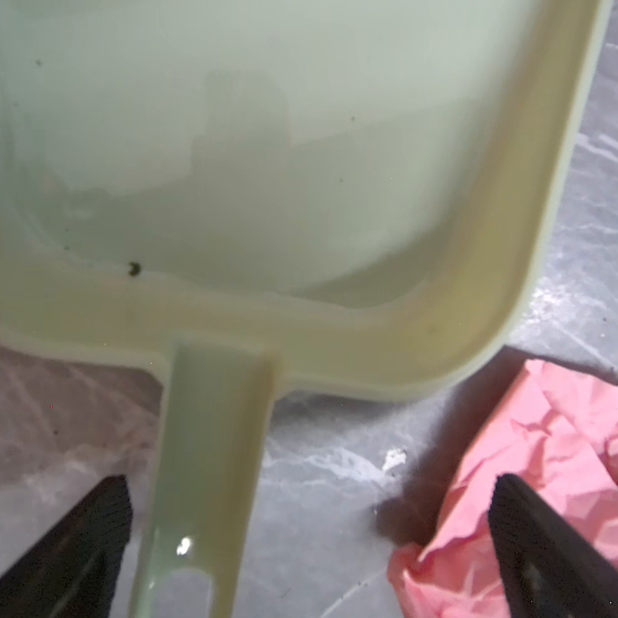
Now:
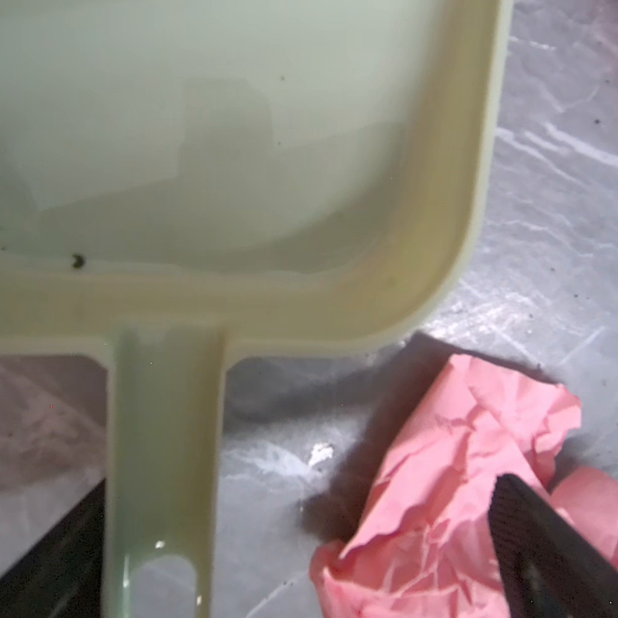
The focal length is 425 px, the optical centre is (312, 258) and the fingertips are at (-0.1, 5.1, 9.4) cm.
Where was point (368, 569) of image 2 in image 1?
[447, 571]
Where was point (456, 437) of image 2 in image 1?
[531, 441]
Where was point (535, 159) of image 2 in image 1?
[610, 162]
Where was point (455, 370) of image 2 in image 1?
[530, 376]
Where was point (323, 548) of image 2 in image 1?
[399, 551]
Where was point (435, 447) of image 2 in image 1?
[510, 452]
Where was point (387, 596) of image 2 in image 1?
[468, 598]
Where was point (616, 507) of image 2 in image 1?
out of view
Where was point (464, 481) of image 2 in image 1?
[541, 485]
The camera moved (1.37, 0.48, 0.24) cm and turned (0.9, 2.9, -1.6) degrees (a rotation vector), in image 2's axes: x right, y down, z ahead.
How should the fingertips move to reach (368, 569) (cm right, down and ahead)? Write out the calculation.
Match in image 1: (447, 571)
Lens distortion: small
With the camera's turn undone = (447, 571) rotated by (-0.9, -2.9, 1.6) degrees = (416, 580)
Parallax in x = 416 - 368 = 48 px
Pixels from centre = 416 - 312 = 104 px
Depth = (focal length * move right - pixels from centre * move ahead) / parallax = (425 * 1.37 - 104 * 0.24) / 48 = (582.25 - 24.96) / 48 = 557.29 / 48 = 11.6 cm
Right of the camera ~ 1.5 cm
Down from the camera ~ 8.0 cm
Offset = (right, down, depth) - fingertips = (1.5, 8.0, 11.6) - (-0.1, 5.1, 9.4) = (1.6, 2.9, 2.2) cm
Would the fingertips close on that exact spot? no
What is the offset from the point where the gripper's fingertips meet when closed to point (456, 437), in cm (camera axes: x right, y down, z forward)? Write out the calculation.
Match in image 1: (531, 441)
Lens distortion: small
With the camera's turn undone = (531, 441) rotated by (-0.9, -2.9, 1.6) degrees = (501, 450)
Parallax in x = 501 - 456 = 45 px
Pixels from centre = 501 - 312 = 189 px
Depth = (focal length * move right - pixels from centre * move ahead) / parallax = (425 * 1.37 - 189 * 0.24) / 45 = (582.25 - 45.36) / 45 = 536.89 / 45 = 11.9 cm
Right of the camera ~ 4.0 cm
Down from the camera ~ 4.7 cm
Offset = (right, down, depth) - fingertips = (4.0, 4.7, 11.9) - (-0.1, 5.1, 9.4) = (4.1, -0.4, 2.5) cm
Would the fingertips close on that exact spot? no
